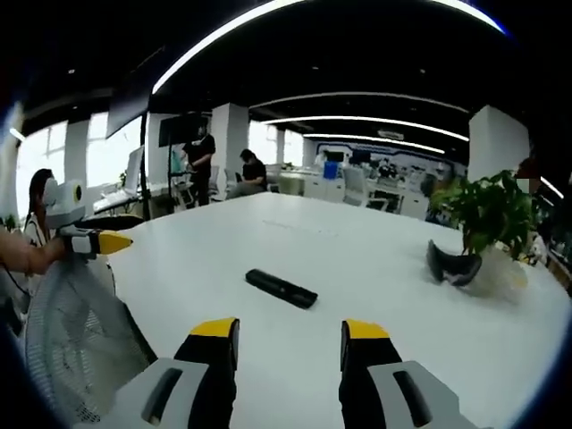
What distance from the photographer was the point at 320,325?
0.864ft

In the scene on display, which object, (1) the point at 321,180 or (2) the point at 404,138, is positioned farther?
(2) the point at 404,138

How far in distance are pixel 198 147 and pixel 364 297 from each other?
252.8 centimetres

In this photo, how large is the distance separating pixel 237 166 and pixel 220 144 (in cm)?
61.0

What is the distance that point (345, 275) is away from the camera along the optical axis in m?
0.399

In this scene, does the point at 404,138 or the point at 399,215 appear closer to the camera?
the point at 399,215

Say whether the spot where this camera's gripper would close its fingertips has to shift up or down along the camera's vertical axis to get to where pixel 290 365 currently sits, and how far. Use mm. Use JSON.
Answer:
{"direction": "down", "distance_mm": 119}

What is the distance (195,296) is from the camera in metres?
0.306

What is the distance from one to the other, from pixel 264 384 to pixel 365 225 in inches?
28.05

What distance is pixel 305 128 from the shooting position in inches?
198.36

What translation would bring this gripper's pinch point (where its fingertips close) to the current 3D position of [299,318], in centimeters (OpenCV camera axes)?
(0.8, 9.0, 15.1)

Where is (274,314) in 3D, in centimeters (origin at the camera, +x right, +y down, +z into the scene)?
(-2.1, 14.0, 28.6)

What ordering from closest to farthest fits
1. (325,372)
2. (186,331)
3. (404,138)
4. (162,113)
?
(325,372), (186,331), (162,113), (404,138)

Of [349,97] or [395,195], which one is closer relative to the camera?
[395,195]

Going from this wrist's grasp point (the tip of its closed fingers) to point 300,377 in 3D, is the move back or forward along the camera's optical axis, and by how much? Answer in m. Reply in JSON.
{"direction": "forward", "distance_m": 0.049}

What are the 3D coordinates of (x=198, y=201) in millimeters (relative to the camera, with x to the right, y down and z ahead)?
(-1217, -365, 2369)

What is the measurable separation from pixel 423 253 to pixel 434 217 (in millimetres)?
2789

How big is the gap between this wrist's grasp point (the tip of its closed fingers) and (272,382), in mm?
138

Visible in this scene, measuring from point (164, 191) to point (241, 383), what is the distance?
2.203m

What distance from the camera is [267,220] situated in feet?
2.461

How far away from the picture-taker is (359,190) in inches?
79.91

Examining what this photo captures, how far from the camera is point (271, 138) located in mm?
4785

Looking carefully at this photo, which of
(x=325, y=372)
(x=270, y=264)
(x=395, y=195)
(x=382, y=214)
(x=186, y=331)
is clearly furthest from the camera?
(x=395, y=195)

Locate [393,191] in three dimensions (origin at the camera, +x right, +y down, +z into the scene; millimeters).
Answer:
(1466, -506, 2290)

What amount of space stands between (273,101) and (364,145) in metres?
2.951

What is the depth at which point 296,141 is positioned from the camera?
16.762 feet

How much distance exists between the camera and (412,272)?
401 millimetres
